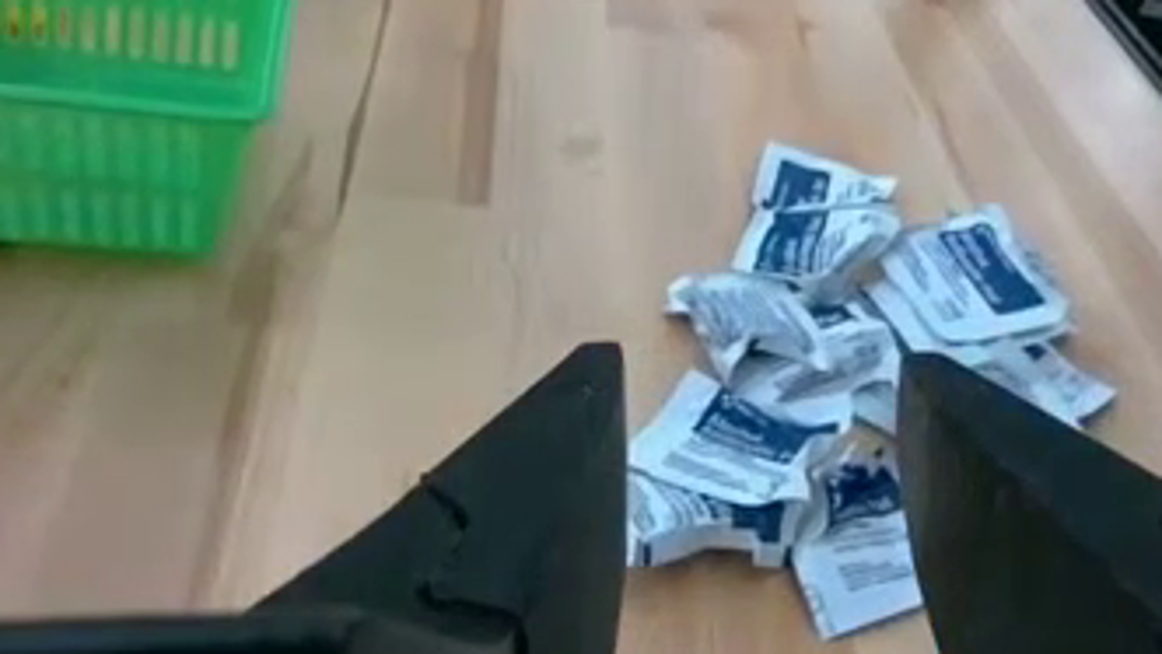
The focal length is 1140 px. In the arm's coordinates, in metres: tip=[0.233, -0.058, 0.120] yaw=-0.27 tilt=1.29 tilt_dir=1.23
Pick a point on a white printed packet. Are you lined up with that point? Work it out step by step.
White printed packet: pixel (736, 449)
Going straight down, the gripper lands: below the image
Gap right in the image ≈ 0.040 m
Gap up in the image ≈ 0.123 m
Image right, in the arm's axes = (cos(yaw), sin(yaw)) = (cos(-0.27), sin(-0.27)) = (0.964, -0.267)
Image up, in the arm's axes = (-sin(yaw), cos(yaw)) = (0.267, 0.964)
Move = gap right × image right + gap up × image up = 0.040 × (0.964, -0.267) + 0.123 × (0.267, 0.964) = (0.071, 0.108) m
Target = tip + move = (0.233, -0.058) + (0.071, 0.108) = (0.304, 0.050) m
Length of the move = √(0.071² + 0.108²) = 0.129 m
Lined up (within 0.02 m)? 0.129 ≥ 0.02, so no
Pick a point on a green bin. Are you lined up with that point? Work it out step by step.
Green bin: pixel (68, 12)
Going straight down, the gripper lands: below the image
Gap right in the image ≈ -0.179 m
Gap up in the image ≈ 0.249 m
Image right, in the arm's axes = (cos(yaw), sin(yaw)) = (cos(-0.27), sin(-0.27)) = (0.964, -0.267)
Image up, in the arm's axes = (-sin(yaw), cos(yaw)) = (0.267, 0.964)
Move = gap right × image right + gap up × image up = -0.179 × (0.964, -0.267) + 0.249 × (0.267, 0.964) = (-0.106, 0.288) m
Target = tip + move = (0.233, -0.058) + (-0.106, 0.288) = (0.127, 0.230) m
Length of the move = √((-0.106)² + 0.288²) = 0.307 m
Lined up (within 0.02 m)? 0.307 ≥ 0.02, so no
